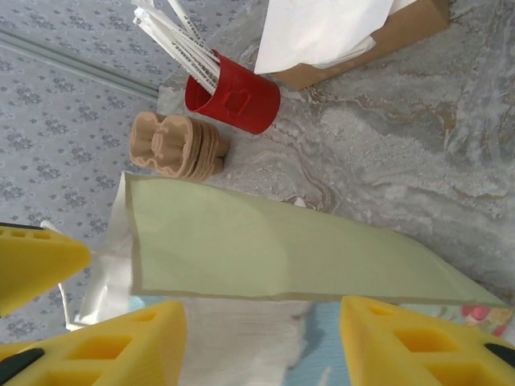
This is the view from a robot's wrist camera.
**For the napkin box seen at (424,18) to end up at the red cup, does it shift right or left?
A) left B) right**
A

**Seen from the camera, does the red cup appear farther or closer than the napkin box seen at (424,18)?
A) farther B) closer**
A

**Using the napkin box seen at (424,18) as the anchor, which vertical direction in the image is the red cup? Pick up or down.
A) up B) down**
B

